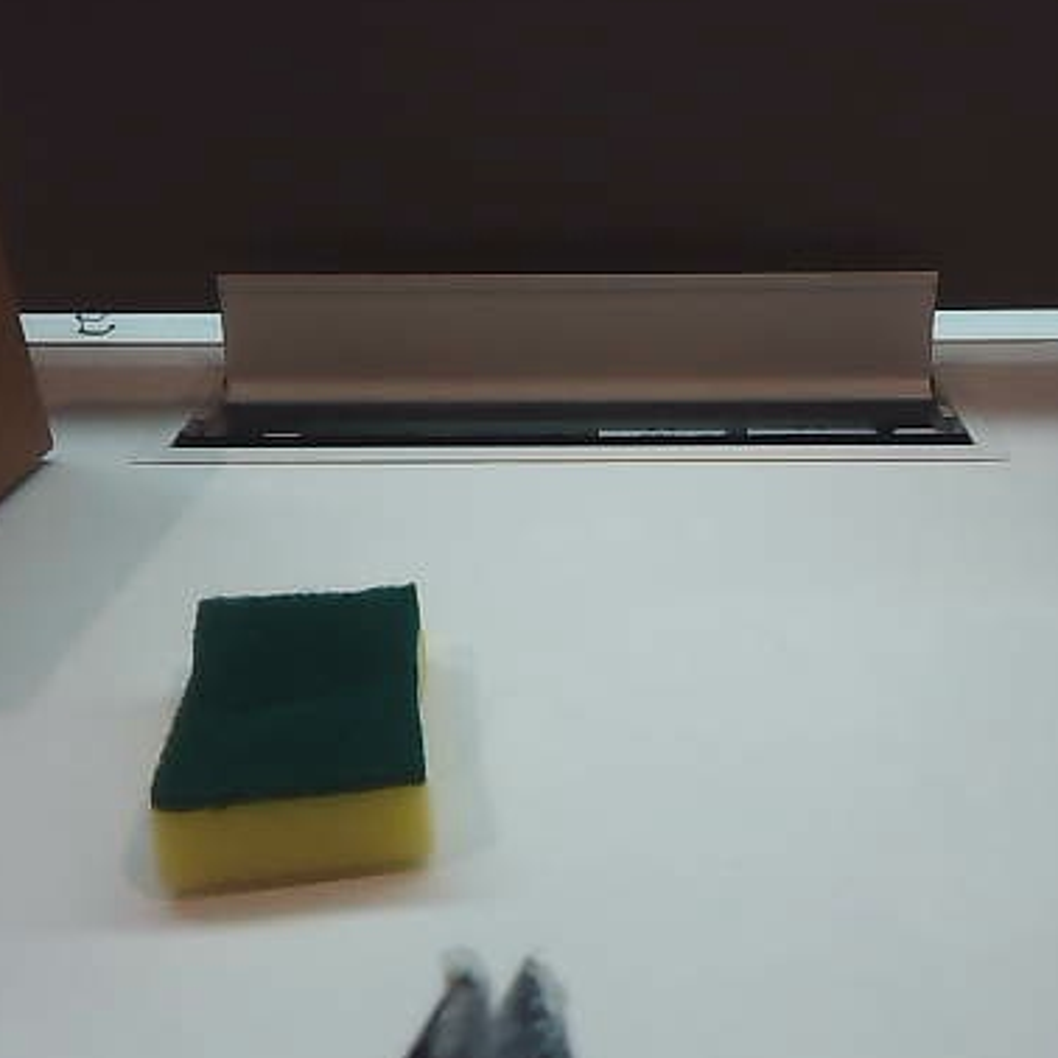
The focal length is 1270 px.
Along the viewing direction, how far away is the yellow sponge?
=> 34.7 centimetres
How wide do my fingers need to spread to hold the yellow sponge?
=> 6.9 centimetres
